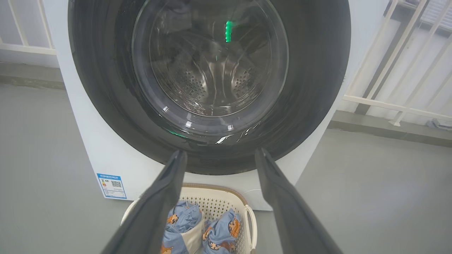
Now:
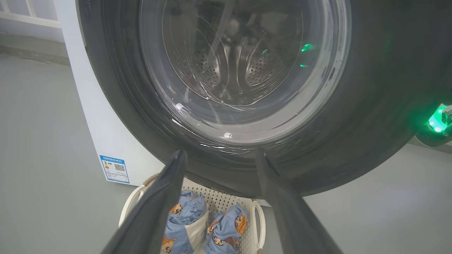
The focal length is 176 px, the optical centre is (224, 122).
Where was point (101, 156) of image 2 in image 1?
[98, 174]
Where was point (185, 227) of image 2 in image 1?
[182, 235]
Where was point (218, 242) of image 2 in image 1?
[213, 247]
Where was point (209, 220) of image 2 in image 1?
[205, 228]
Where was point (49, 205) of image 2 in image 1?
[50, 226]
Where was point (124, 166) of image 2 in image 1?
[120, 182]
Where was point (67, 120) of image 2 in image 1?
[63, 142]
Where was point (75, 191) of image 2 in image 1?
[74, 211]
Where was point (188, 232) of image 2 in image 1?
[185, 240]
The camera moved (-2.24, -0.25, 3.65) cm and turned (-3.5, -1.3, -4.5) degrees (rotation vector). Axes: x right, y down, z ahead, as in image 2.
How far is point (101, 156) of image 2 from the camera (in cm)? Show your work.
Match in image 1: (98, 174)
Lens distortion: small
With the camera's turn undone = (98, 174) rotated by (3.5, 1.3, 4.5) degrees = (103, 152)
Parallax in y = 152 - 156 = -4 px, too small to triangulate
Estimated depth ≈ 45.4 cm
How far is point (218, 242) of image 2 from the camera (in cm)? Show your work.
Match in image 1: (213, 247)
Lens distortion: small
With the camera's turn undone = (213, 247) rotated by (3.5, 1.3, 4.5) degrees = (208, 230)
Parallax in y = 230 - 242 = -12 px
Pixels from centre = 230 - 122 = 108 px
Depth = (focal length × move down - pixels from centre × move ahead) / parallax = (176 × (-0.25) - 108 × 3.65) / (-12) = (-44 - 394.2) / (-12) = -438.2 / (-12) = 36.5 cm
